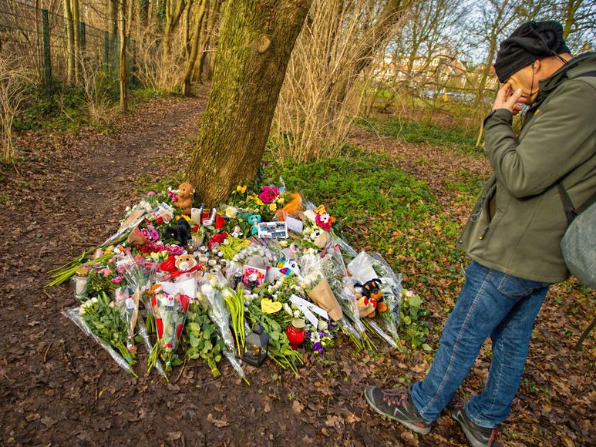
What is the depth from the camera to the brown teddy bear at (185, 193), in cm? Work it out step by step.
Edges: (185, 181), (183, 209)
Physical span parallel to the image plane ≈ 27.8 cm
Span in pixels = √((185 - 183)² + (209 - 181)²) = 28 px
Focal length ≈ 370 px
Depth = focal length · physical span / span in pixels = 370 · 27.8 / 28 = 367.4 cm
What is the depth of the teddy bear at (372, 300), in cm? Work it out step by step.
Edges: (366, 281), (374, 316)
Physical span parallel to the image plane ≈ 29.5 cm
Span in pixels = √((374 - 366)² + (316 - 281)²) = 36 px
Depth = focal length · physical span / span in pixels = 370 · 29.5 / 36 = 303.2 cm
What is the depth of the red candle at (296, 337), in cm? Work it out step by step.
Edges: (295, 326), (295, 349)
Physical span parallel to the image plane ≈ 16.1 cm
Span in pixels = 349 - 326 = 23 px
Depth = focal length · physical span / span in pixels = 370 · 16.1 / 23 = 259.0 cm
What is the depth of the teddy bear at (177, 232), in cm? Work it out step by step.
Edges: (182, 217), (182, 246)
Physical span parallel to the image plane ≈ 25.9 cm
Span in pixels = 246 - 217 = 29 px
Depth = focal length · physical span / span in pixels = 370 · 25.9 / 29 = 330.4 cm
